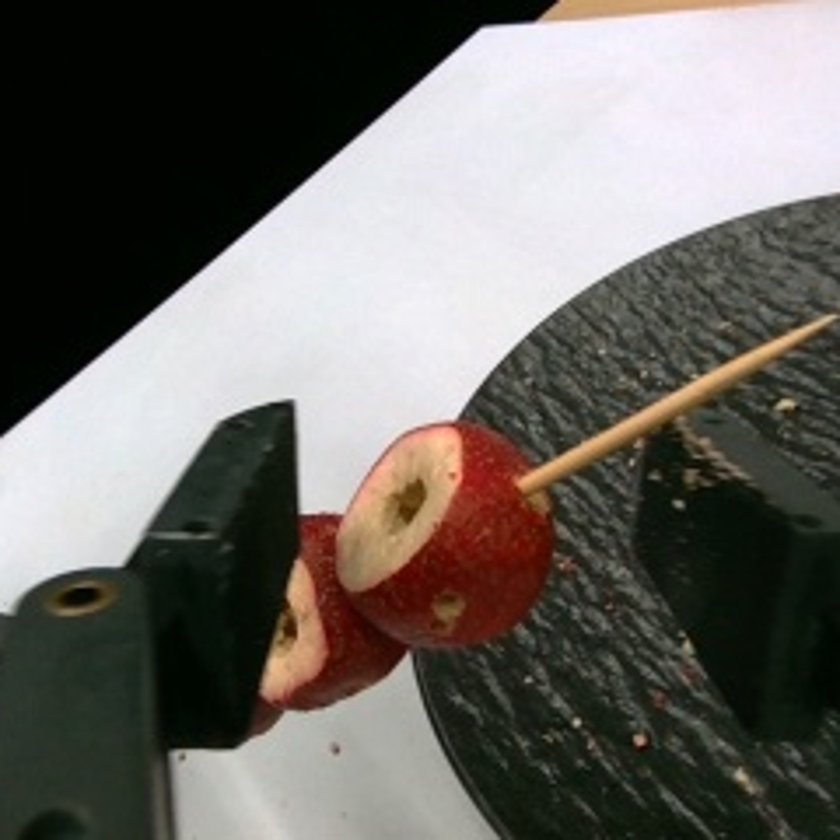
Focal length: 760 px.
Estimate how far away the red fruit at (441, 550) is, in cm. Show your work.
Real size ≈ 2.7 cm
Endpoints: (382, 629), (517, 450)
Apparent size = √((517 - 382)² + (629 - 450)²) = 224 px
Distance = focal length × real size / apparent size = 760 × 2.7 / 224 = 9.2 cm
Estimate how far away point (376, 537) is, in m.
0.094
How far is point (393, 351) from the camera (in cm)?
33.0
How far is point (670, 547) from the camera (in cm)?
9.1
